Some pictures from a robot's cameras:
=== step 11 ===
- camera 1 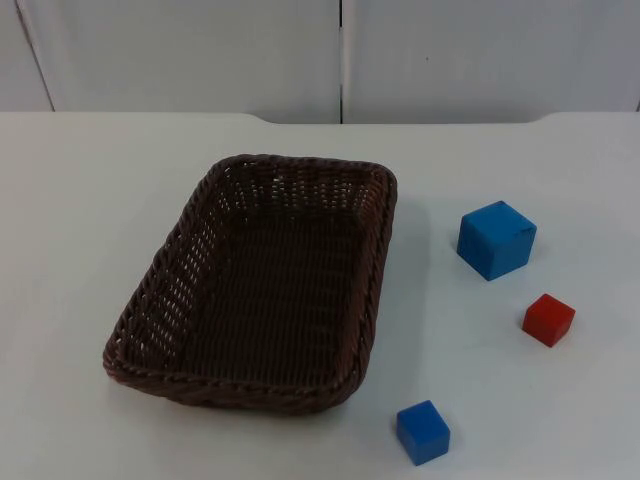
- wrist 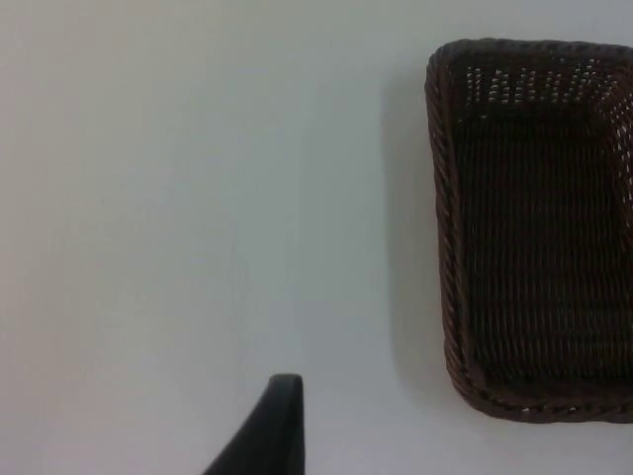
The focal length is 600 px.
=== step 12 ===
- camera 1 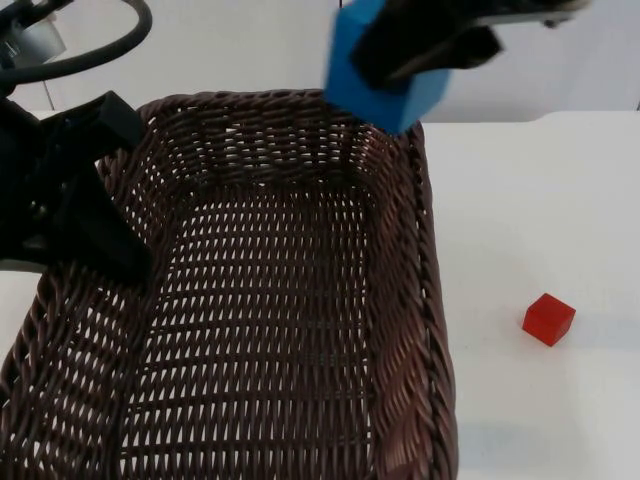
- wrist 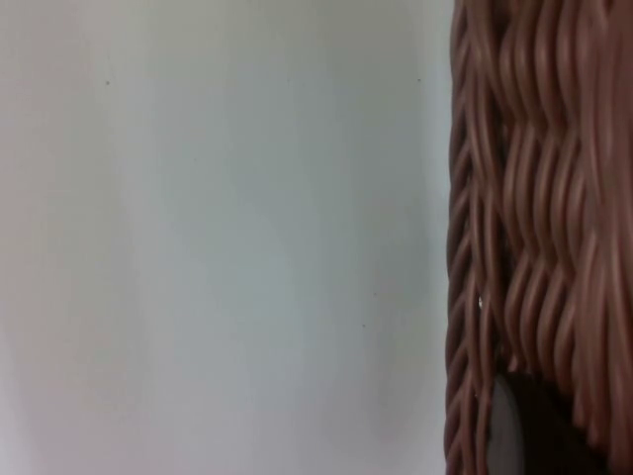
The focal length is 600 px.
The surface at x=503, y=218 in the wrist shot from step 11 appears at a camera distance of 49.0cm.
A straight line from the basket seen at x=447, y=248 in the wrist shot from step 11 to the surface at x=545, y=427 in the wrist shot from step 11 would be 14.6cm long.
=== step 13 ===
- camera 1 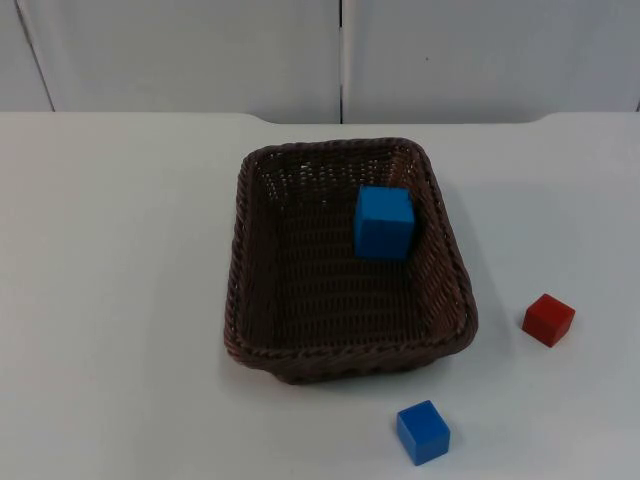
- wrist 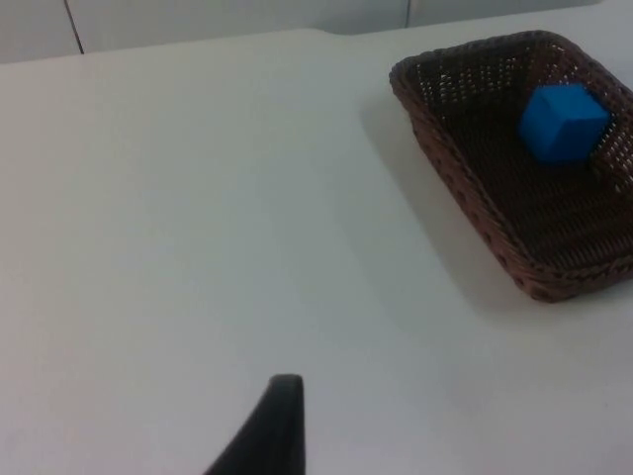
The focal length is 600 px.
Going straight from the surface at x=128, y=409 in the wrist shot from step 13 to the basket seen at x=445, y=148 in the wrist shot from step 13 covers 31.6cm.
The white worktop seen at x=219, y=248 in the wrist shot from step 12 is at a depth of 26.8cm.
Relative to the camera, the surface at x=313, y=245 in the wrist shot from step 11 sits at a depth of 47.8cm.
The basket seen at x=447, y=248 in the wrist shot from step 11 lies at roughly 41.9cm from the camera.
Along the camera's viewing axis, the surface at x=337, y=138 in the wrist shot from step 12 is 29.3cm out.
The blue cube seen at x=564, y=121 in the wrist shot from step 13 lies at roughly 52.8cm from the camera.
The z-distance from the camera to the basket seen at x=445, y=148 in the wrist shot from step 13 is 50.4cm.
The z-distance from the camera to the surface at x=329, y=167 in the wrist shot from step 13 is 58.5cm.
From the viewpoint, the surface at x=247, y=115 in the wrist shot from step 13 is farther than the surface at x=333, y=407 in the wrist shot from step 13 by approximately 21.4cm.
